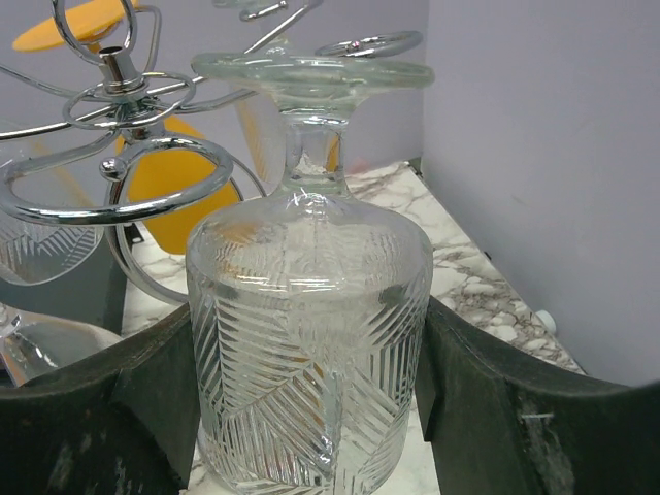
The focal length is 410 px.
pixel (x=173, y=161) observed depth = 29 cm.
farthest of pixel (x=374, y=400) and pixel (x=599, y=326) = Pixel (x=599, y=326).
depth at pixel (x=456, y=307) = 47 cm.
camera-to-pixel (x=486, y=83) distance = 49 cm.
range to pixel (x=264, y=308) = 9 cm.
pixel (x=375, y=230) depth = 10 cm.
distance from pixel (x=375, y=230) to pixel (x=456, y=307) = 40 cm.
